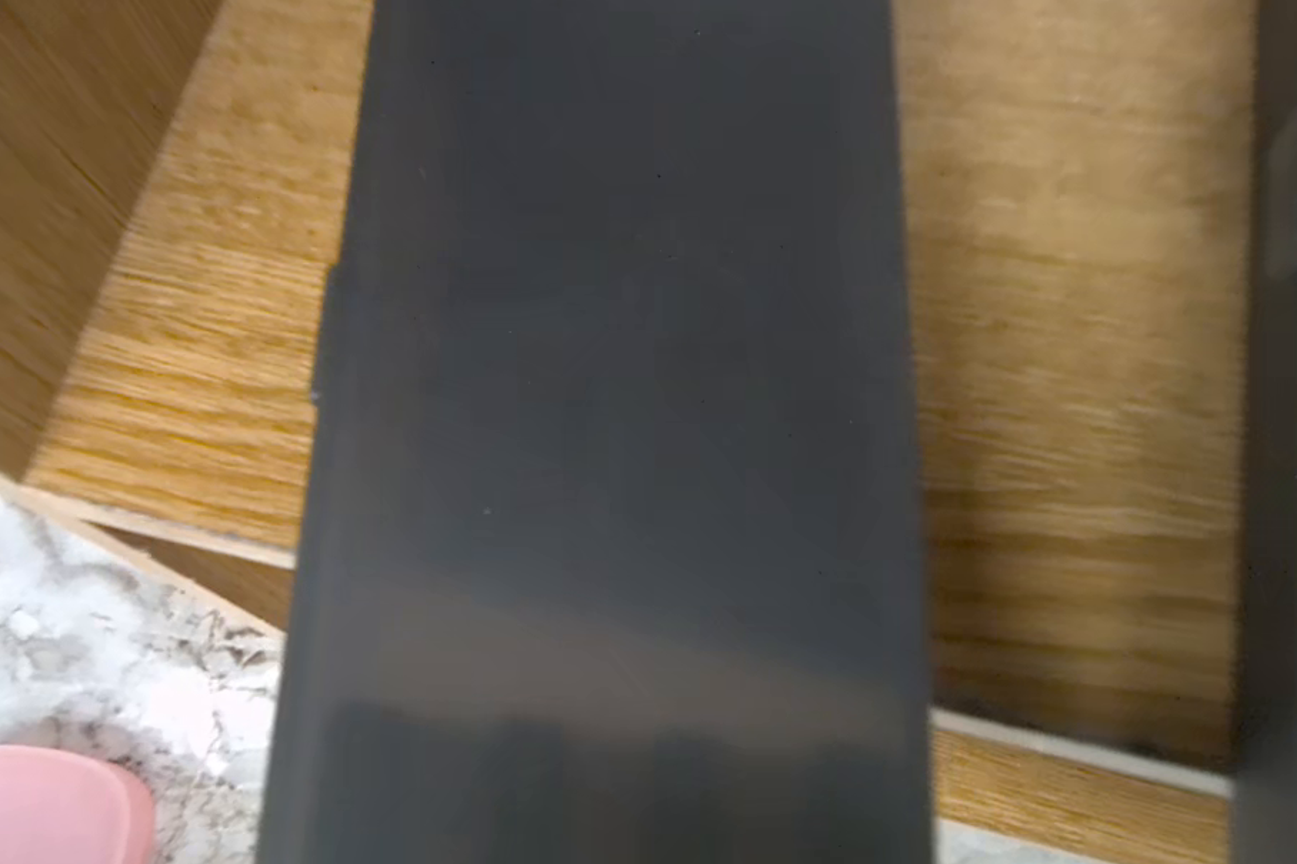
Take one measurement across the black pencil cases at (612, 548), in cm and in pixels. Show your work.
True size ≈ 6.7 cm
Edges: (299, 548), (922, 548)
Apparent size = 922 - 299 = 623 px
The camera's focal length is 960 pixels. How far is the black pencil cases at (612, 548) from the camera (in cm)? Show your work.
Depth = focal length * true size / apparent size = 960 * 6.7 / 623 = 10.3 cm
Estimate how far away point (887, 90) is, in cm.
11.4
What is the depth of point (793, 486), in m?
0.102
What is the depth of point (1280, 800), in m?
0.098
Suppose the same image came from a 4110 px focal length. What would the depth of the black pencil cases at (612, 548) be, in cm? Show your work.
Depth = focal length * true size / apparent size = 4110 * 6.7 / 623 = 44.2 cm
